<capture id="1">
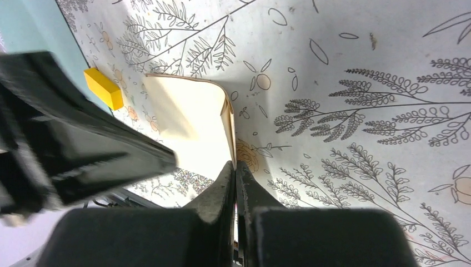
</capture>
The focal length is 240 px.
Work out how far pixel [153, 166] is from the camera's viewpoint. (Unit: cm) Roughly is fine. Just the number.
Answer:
18
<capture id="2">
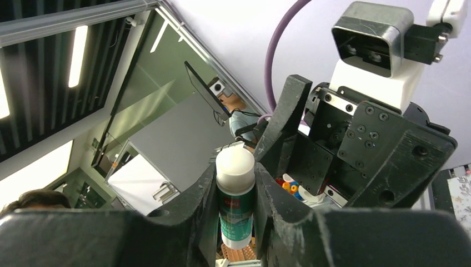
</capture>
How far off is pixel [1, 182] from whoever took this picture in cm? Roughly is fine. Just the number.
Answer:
311
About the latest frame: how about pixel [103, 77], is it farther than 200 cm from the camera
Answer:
yes
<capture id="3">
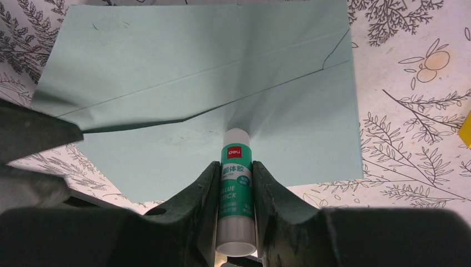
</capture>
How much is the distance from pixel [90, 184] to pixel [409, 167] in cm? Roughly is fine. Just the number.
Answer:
29
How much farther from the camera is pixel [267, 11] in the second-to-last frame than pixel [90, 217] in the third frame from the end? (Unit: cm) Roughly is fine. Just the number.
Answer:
62
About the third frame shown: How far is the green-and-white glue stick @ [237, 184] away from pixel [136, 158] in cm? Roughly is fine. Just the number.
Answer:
12
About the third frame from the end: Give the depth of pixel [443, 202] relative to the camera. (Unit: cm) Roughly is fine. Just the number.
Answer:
10
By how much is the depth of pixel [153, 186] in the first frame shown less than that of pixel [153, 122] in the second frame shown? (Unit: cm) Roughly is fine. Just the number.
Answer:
204
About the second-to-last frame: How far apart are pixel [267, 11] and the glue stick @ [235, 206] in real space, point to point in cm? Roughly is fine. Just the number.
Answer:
66
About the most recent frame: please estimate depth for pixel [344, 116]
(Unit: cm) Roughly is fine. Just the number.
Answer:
14
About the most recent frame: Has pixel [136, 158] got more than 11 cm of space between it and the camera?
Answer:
yes
